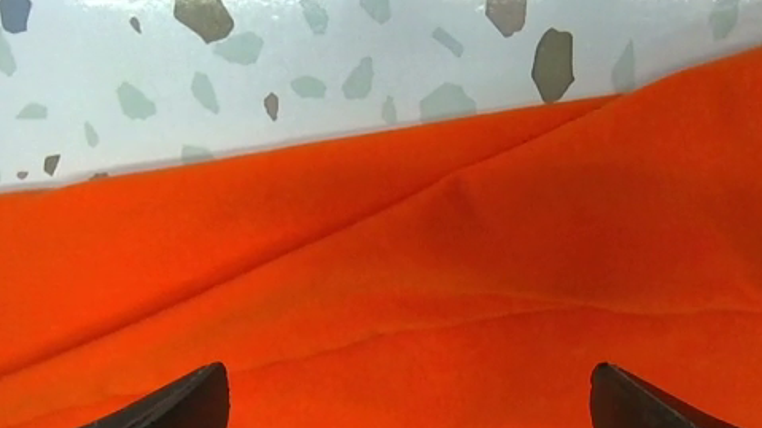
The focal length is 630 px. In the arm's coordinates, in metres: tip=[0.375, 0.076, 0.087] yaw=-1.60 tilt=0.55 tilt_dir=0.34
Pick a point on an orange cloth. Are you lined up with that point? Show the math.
Orange cloth: pixel (409, 296)
Spot straight below the gripper: (453, 285)
Offset right in the image ≈ -0.016 m
Offset up in the image ≈ -0.004 m
Image right, in the arm's axes = (cos(yaw), sin(yaw)) = (cos(-1.60), sin(-1.60)) = (-0.029, -1.000)
Image up, in the arm's axes = (-sin(yaw), cos(yaw)) = (1.000, -0.029)
Move = offset right × image right + offset up × image up = -0.016 × (-0.029, -1.000) + (-0.004) × (1.000, -0.029) = (-0.004, 0.016) m
Goal = tip + move = (0.375, 0.076) + (-0.004, 0.016) = (0.371, 0.092) m
Distance to move = √((-0.004)² + 0.016²) = 0.016 m
Lined up (within 0.02 m)? 0.016 < 0.02, so yes
